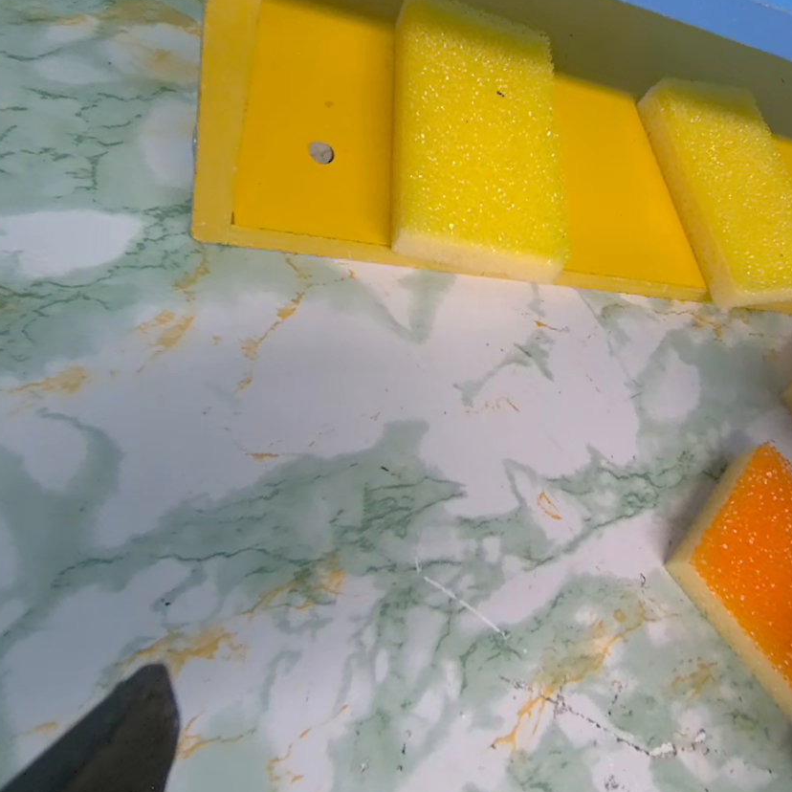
So how long's the yellow sponge near x=480, y=187?
116 mm
